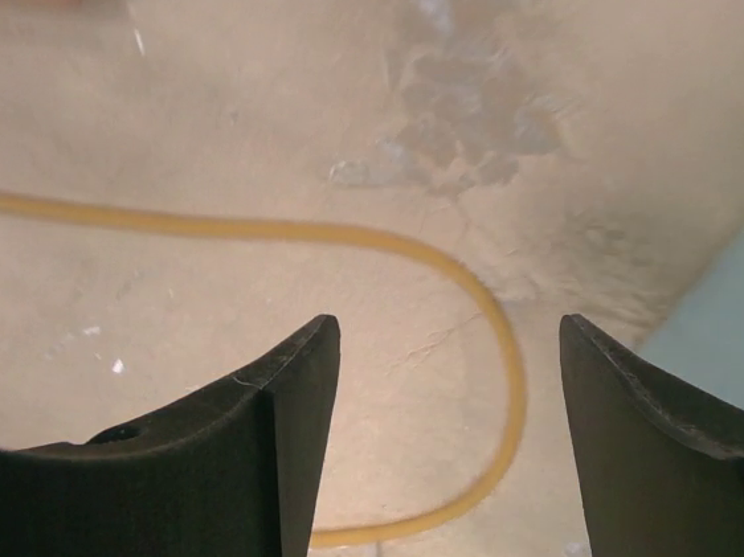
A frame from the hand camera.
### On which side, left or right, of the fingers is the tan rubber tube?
left

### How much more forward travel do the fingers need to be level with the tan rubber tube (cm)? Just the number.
10.9

